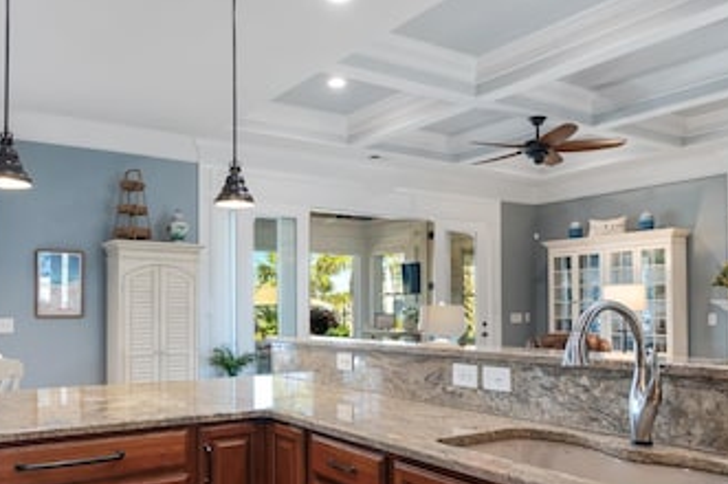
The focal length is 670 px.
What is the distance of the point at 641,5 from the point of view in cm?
412

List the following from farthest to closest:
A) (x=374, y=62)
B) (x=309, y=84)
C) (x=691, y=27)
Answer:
(x=309, y=84) → (x=374, y=62) → (x=691, y=27)

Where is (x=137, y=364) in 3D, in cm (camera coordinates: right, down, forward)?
(-184, 100, 535)

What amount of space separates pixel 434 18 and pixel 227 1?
146 centimetres

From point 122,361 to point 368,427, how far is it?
3.73 metres

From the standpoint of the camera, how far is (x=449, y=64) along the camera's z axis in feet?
16.5

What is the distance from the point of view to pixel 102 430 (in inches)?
84.2

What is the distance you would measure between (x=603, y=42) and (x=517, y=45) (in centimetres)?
64

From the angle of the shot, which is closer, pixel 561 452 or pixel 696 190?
pixel 561 452

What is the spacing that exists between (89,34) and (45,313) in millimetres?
2459

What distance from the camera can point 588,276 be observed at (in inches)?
314

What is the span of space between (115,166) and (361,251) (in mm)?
3967

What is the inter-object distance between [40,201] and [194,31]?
92.4 inches

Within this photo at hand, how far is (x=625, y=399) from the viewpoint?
1977mm

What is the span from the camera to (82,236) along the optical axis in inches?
215

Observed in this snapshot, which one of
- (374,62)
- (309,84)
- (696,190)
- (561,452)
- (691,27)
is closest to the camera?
(561,452)

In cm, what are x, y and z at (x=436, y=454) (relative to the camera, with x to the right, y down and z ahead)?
(19, 56, 176)

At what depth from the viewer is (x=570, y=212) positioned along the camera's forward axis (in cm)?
864

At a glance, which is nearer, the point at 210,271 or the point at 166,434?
the point at 166,434

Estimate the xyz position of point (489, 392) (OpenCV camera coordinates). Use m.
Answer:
(0.44, 0.54, 2.39)

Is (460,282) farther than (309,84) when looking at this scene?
Yes

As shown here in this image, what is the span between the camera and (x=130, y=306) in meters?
5.35

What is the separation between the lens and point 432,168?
7815mm
